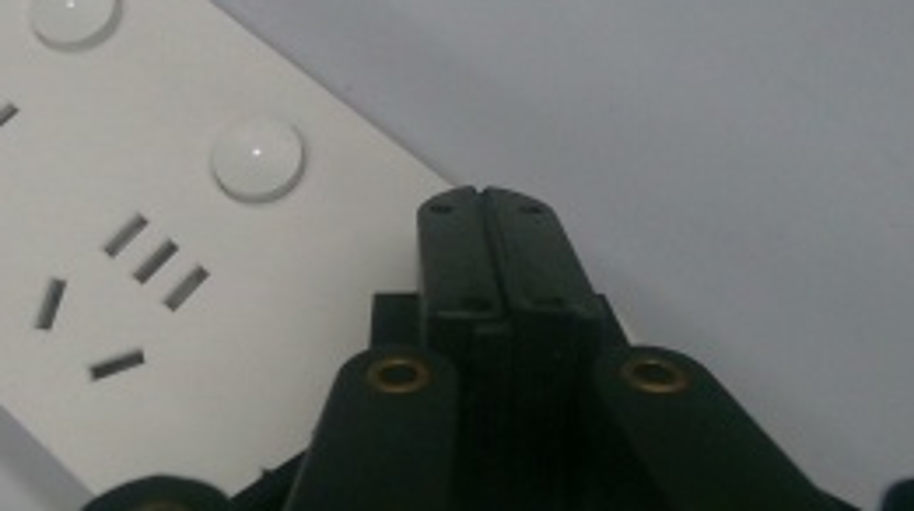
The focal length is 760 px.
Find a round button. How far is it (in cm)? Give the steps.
Location: (257, 159)
Edges: (211, 159), (302, 159)
Apparent size = 302 - 211 = 91 px
Real size: about 1.4 cm
Depth = focal length * real size / apparent size = 760 * 1.4 / 91 = 11.7 cm
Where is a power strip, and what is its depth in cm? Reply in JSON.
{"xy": [96, 187], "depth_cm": 11.6}
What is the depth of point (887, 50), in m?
0.178
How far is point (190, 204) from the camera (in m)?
0.116
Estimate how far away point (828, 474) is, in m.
0.139
